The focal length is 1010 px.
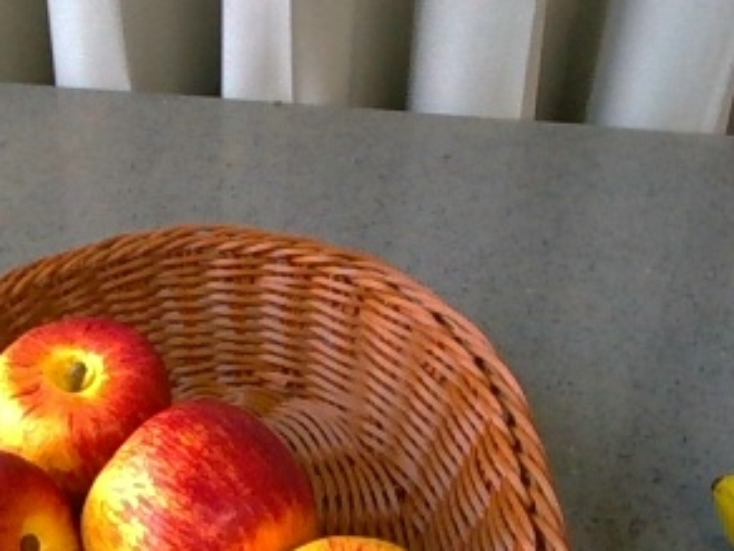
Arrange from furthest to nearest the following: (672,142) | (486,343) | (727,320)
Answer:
(672,142), (727,320), (486,343)

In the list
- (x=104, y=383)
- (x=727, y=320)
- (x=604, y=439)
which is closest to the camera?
(x=104, y=383)

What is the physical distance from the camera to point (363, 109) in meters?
0.703

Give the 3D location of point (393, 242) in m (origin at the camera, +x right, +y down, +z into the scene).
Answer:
(0.014, -0.019, 0.567)

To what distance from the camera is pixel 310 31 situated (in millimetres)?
648

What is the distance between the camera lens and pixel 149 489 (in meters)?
0.298

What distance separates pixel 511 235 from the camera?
58.5 cm

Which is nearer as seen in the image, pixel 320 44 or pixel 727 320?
pixel 727 320

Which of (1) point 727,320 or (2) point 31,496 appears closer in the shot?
(2) point 31,496

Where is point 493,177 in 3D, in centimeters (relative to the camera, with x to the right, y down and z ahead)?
(7.8, -6.2, 63.9)

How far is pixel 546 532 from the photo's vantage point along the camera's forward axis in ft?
1.025

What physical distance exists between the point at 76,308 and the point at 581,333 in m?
0.250

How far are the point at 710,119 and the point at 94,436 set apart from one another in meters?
0.516

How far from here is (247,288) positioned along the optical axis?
43.4cm

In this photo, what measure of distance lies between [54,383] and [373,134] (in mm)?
371

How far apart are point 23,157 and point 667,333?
0.391 m

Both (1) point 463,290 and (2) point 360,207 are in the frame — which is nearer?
(1) point 463,290

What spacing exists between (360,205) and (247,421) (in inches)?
11.33

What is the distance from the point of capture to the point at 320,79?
67.9cm

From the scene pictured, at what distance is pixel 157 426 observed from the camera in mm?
312

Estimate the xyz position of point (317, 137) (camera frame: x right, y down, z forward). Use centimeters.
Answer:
(-3.3, -9.2, 66.3)

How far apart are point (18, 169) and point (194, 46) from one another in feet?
0.543

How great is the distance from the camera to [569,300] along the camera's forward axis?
537mm
